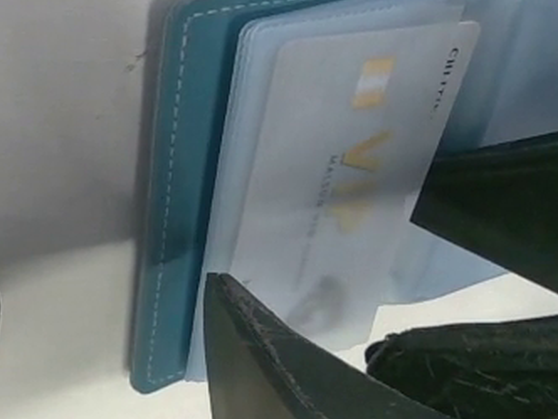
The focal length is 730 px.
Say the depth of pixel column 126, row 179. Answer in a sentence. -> The scene depth at pixel column 126, row 179 is 14.9cm.
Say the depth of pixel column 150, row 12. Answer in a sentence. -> The scene depth at pixel column 150, row 12 is 13.0cm.
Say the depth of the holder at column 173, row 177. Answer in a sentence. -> The scene depth at the holder at column 173, row 177 is 14.9cm.
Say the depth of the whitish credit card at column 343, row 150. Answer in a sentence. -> The scene depth at the whitish credit card at column 343, row 150 is 16.7cm.
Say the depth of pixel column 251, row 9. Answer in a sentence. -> The scene depth at pixel column 251, row 9 is 13.8cm.
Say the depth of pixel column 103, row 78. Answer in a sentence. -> The scene depth at pixel column 103, row 78 is 13.2cm.
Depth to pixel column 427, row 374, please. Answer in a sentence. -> From the viewpoint of this photo, pixel column 427, row 374 is 13.6cm away.
